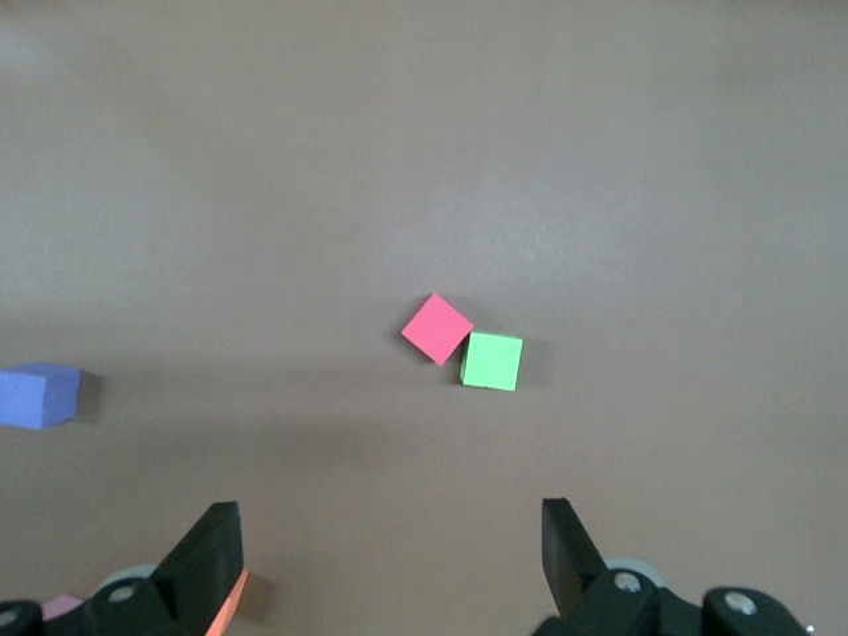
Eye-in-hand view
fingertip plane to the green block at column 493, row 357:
42 centimetres
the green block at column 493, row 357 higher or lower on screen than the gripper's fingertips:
higher
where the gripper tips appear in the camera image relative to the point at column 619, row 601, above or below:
above
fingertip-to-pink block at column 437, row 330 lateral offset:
3 centimetres to the right
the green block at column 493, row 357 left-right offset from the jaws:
9 centimetres to the right
